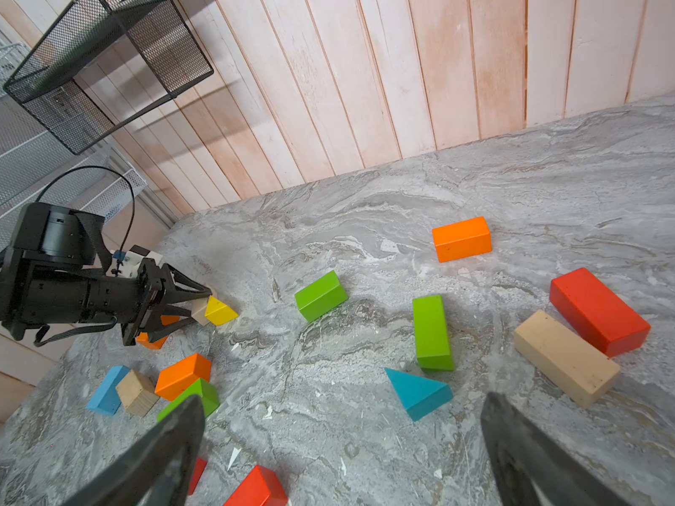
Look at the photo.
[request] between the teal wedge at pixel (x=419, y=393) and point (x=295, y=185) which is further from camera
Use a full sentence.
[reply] Given the teal wedge at pixel (x=419, y=393) and point (x=295, y=185), the farther one from the lens is point (x=295, y=185).
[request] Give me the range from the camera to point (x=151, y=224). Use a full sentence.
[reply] The distance between the camera and point (x=151, y=224) comes out to 82.9 centimetres.
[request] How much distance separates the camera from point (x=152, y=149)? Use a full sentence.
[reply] The camera depth at point (x=152, y=149) is 76.3 centimetres.
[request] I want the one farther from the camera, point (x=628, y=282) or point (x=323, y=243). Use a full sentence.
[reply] Given point (x=628, y=282) and point (x=323, y=243), the farther one from the lens is point (x=323, y=243).
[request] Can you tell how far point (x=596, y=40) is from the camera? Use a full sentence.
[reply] Point (x=596, y=40) has a depth from the camera of 34.8 centimetres.
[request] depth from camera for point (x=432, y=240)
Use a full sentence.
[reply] The range from the camera to point (x=432, y=240) is 37.6 centimetres.
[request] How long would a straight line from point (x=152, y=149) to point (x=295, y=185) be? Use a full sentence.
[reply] The straight-line distance between point (x=152, y=149) and point (x=295, y=185) is 41.3 centimetres.
